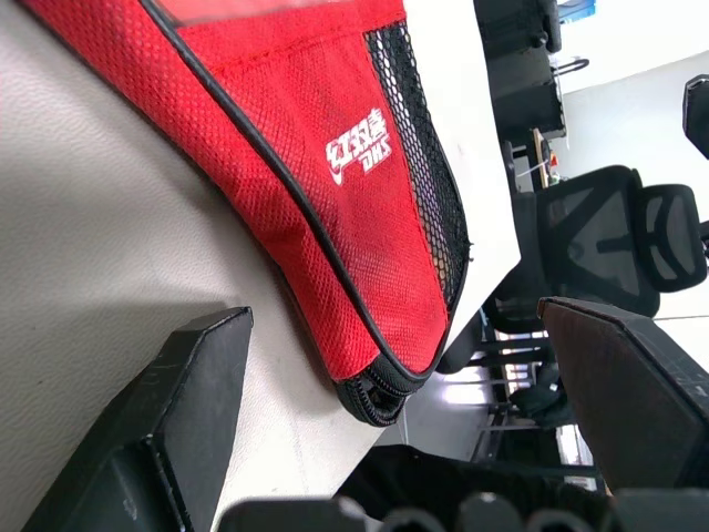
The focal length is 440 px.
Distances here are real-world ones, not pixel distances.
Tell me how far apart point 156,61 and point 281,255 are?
51 mm

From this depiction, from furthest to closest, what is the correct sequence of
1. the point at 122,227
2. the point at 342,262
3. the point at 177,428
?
the point at 342,262
the point at 122,227
the point at 177,428

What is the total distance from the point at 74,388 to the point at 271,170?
0.187 ft

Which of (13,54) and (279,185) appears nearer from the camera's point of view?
(13,54)

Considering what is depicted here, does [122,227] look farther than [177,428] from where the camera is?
Yes

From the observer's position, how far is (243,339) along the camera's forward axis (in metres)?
0.09

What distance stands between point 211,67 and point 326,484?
12.2 centimetres

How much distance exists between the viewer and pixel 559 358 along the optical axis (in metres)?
0.10

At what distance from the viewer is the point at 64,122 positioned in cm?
7.6

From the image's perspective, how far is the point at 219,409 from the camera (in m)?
0.08

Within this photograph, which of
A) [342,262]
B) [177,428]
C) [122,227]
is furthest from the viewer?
[342,262]

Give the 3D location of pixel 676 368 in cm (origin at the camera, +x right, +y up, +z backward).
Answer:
(4.8, -1.5, -6.4)

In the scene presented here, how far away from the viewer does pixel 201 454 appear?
0.07 m

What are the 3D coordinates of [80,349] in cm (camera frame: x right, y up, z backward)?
(-4.9, -1.4, -7.7)

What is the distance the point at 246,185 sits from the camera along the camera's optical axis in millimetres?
97

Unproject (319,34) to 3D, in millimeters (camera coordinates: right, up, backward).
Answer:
(-10, 69, -126)

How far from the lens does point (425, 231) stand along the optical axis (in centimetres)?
18.8

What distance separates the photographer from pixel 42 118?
7.3 centimetres

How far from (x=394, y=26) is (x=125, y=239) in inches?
5.70

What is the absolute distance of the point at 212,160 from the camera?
0.09 m

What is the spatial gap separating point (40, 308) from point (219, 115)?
0.158ft

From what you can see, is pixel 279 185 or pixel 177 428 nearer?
pixel 177 428

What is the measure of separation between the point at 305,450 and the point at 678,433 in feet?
0.31
